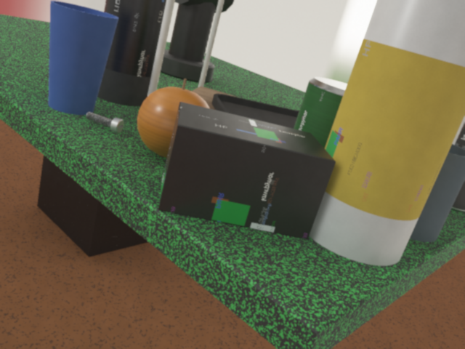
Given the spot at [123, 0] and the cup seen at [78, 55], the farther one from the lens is the spot at [123, 0].
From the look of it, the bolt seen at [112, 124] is 18.5 in from the camera.
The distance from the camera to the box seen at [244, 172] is 13.2 in.
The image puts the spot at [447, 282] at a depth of 100.4 in.
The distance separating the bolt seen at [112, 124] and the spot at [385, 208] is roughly 11.1 in.
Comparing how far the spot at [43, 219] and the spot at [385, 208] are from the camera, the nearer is the spot at [385, 208].
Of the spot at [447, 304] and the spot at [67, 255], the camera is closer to the spot at [67, 255].
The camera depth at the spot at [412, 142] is 12.4 in.
